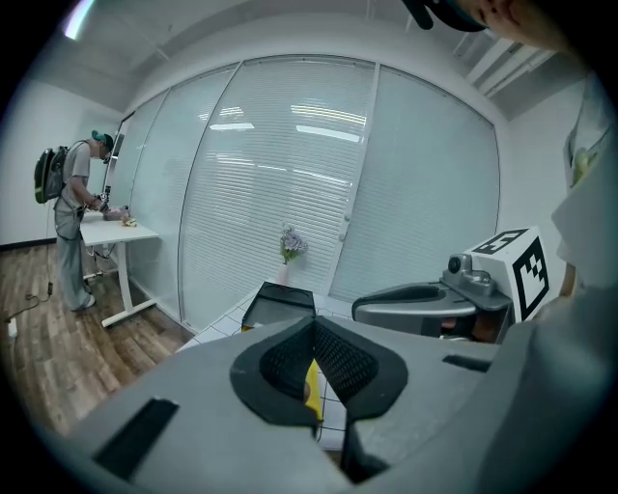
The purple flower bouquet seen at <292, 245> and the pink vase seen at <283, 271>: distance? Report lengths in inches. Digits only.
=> 6.3
